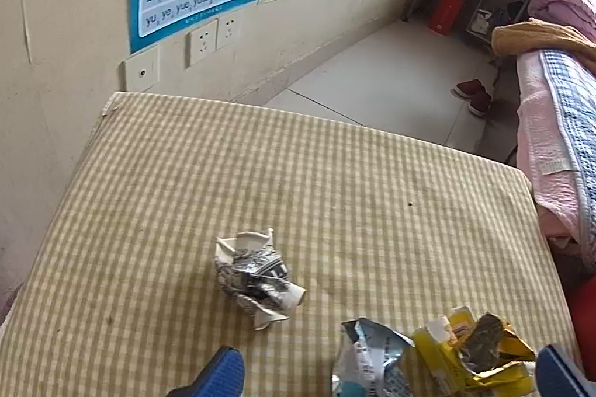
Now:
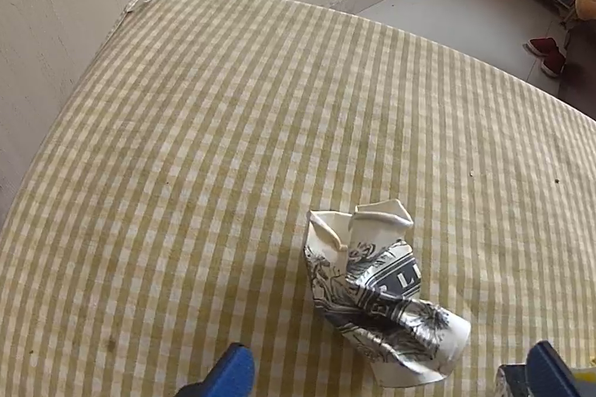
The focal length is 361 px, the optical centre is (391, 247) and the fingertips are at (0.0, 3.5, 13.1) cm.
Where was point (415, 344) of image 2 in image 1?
[272, 303]
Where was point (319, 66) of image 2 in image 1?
[230, 149]
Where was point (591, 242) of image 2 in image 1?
[442, 245]
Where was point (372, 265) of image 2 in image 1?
[251, 263]
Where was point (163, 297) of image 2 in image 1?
[141, 293]
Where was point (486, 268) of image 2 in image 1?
[340, 268]
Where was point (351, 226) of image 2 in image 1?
[236, 241]
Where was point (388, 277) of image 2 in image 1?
[265, 272]
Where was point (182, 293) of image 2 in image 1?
[151, 290]
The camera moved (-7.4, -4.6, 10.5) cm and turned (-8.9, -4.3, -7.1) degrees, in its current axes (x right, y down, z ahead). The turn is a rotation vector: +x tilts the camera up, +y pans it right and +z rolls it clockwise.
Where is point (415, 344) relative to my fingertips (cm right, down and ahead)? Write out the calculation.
Match in image 1: (272, 303)
Lens distortion: too large to triangulate
Depth by eye ≈ 13.4 cm
Right of the camera = (x - centre x) * depth / focal length = (415 - 391) * 13.4 / 361 = 0.9 cm
Down from the camera = (y - centre y) * depth / focal length = (344 - 247) * 13.4 / 361 = 3.6 cm
Offset = (right, down, depth) - fingertips = (0.9, 3.6, 13.4) - (0.0, 3.5, 13.1) = (0.9, 0.1, 0.3) cm
Would closing now pinch that exact spot? yes
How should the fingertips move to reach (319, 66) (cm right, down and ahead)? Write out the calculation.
Match in image 1: (230, 149)
Lens distortion: too large to triangulate
Depth by eye ≈ 21.8 cm
Right of the camera ≈ -4.9 cm
Down from the camera ≈ -12.2 cm
Offset = (right, down, depth) - fingertips = (-4.9, -12.2, 21.8) - (0.0, 3.5, 13.1) = (-4.9, -15.7, 8.7) cm
Would closing now pinch that exact spot? no
